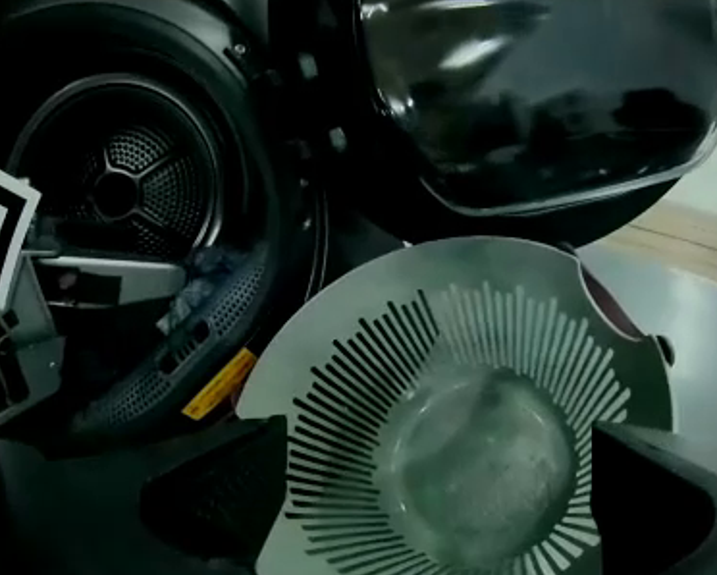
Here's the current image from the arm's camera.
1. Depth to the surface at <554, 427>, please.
33.1 cm
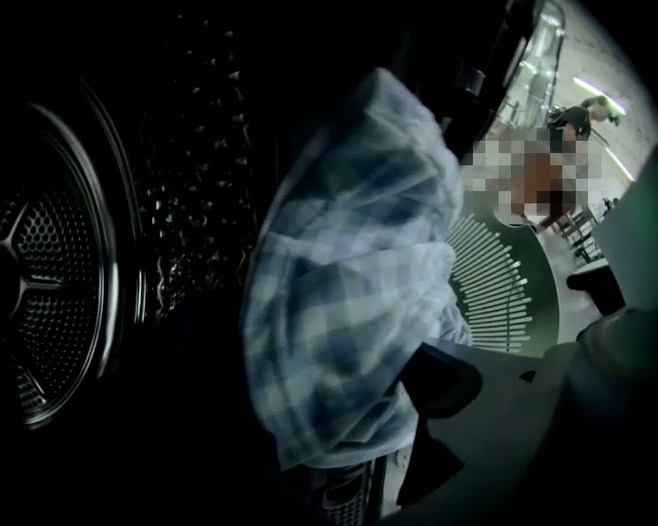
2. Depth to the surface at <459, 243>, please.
30.5 cm
